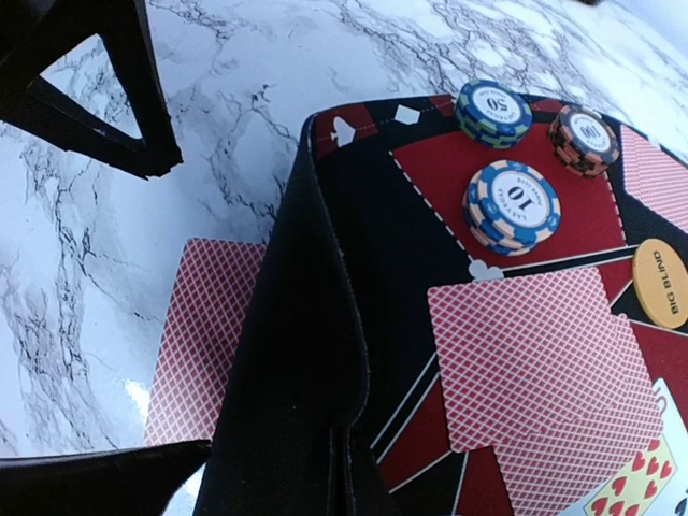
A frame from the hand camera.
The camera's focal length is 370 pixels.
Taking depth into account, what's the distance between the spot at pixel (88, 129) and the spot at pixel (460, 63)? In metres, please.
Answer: 0.205 metres
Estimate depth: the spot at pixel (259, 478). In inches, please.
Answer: 3.7 inches
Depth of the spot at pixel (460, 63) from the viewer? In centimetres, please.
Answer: 20.2 centimetres
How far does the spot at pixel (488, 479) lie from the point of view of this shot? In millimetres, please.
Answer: 109 millimetres
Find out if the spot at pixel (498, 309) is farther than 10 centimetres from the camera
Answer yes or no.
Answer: Yes
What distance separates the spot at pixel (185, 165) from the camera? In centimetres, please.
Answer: 16.5 centimetres
